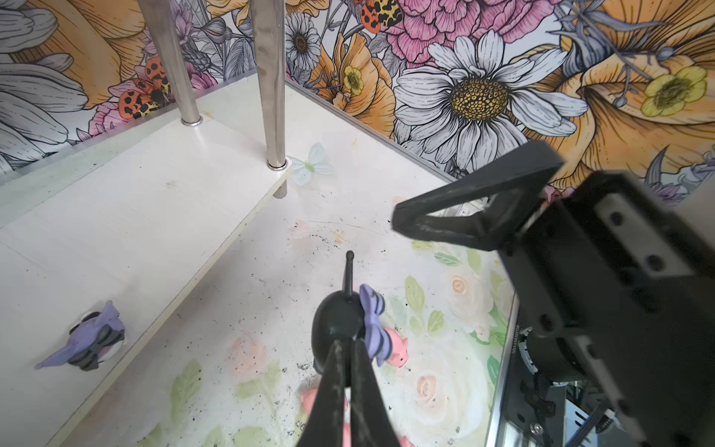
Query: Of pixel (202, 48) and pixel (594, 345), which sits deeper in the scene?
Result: pixel (202, 48)
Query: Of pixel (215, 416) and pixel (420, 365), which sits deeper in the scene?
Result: pixel (420, 365)
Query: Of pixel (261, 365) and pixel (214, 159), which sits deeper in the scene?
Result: pixel (214, 159)
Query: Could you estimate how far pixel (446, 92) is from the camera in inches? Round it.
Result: 21
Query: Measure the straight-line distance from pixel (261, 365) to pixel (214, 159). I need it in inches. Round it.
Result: 11
